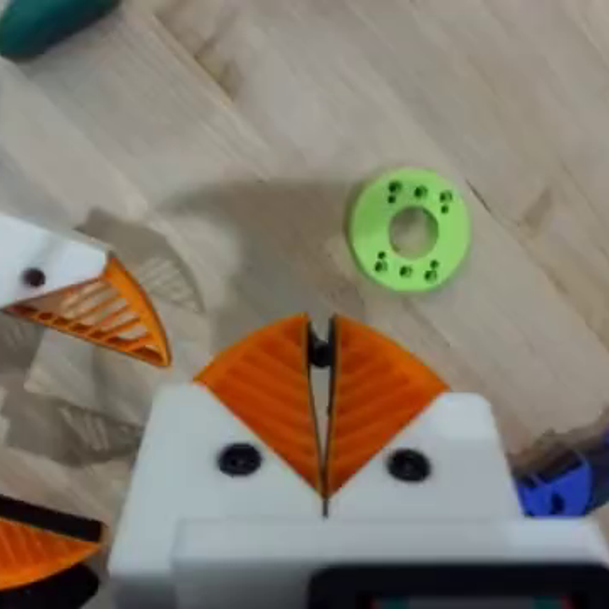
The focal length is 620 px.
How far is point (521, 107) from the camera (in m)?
0.461
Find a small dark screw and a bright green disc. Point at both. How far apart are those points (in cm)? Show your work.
Small dark screw: pixel (239, 457), depth ≈ 14.3 cm
Bright green disc: pixel (408, 186), depth ≈ 43.8 cm
Offset in the image plane ≈ 14.3 cm
Depth offset = 43.8 - 14.3 = 29.5 cm
Distance = √(offset in the image plane² + depth offset²) = √(14.3² + 29.5²) = 32.8 cm
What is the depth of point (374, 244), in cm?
44.1
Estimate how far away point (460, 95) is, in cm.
45.4
